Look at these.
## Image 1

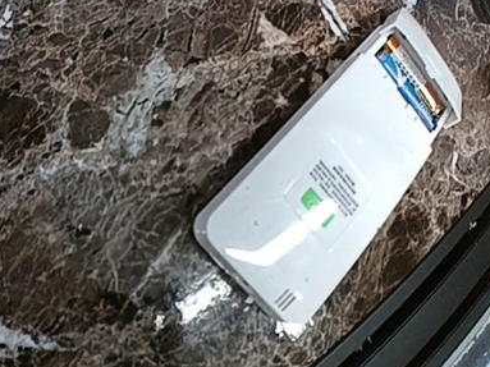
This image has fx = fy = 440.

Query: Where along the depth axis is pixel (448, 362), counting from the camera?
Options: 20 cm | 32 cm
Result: 20 cm
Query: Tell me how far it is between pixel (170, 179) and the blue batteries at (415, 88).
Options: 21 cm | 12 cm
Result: 12 cm
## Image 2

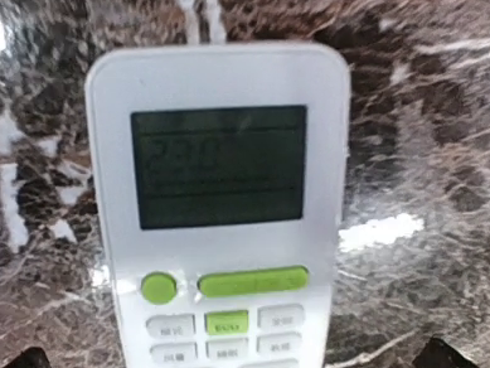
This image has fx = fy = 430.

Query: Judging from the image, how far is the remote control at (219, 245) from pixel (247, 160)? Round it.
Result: 2 cm
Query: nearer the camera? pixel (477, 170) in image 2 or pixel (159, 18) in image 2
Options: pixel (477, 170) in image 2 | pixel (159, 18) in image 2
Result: pixel (159, 18) in image 2
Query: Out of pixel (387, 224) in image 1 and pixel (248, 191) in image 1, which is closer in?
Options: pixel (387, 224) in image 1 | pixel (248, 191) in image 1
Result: pixel (248, 191) in image 1
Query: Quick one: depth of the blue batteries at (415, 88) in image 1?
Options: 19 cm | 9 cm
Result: 19 cm
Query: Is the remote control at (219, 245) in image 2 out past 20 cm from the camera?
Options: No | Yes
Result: No
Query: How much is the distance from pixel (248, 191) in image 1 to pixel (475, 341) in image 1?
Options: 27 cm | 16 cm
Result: 16 cm
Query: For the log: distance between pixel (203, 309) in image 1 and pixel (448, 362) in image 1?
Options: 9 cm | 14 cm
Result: 14 cm
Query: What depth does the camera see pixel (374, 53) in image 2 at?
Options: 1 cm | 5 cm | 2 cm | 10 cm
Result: 10 cm
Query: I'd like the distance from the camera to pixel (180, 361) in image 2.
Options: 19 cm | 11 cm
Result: 11 cm
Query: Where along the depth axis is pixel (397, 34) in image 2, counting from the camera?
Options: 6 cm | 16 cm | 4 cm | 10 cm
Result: 10 cm
